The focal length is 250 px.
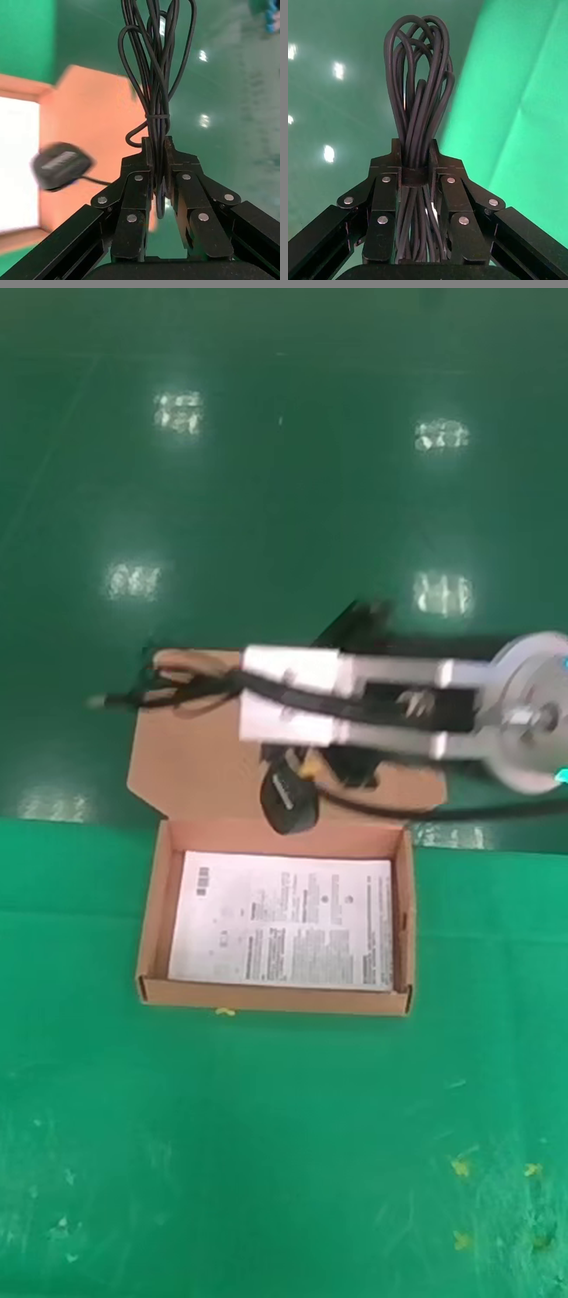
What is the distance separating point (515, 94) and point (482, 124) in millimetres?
80

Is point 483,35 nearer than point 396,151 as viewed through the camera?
No

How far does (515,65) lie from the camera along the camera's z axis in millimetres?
430

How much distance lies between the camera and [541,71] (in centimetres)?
40.6

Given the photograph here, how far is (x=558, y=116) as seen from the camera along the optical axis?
15.89 inches

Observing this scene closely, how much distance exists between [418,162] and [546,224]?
38.3cm

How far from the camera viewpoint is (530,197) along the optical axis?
458mm

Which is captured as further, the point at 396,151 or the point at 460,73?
the point at 460,73

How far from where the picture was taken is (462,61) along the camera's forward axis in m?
0.48

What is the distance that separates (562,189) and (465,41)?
0.30 m

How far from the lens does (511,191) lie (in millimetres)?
476

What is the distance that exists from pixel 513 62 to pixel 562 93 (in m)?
0.09

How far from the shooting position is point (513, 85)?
438mm

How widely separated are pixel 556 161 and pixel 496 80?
0.16 meters

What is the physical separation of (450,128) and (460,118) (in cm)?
3.2

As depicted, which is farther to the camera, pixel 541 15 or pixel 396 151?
pixel 541 15

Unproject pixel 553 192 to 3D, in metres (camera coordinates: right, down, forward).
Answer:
(0.203, 0.086, 0.434)

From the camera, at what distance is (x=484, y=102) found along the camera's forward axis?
1.558ft

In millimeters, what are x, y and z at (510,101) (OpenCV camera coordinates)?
(137, -65, 446)

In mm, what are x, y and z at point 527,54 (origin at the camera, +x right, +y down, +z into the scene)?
(154, -134, 415)

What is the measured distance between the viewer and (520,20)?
413 mm
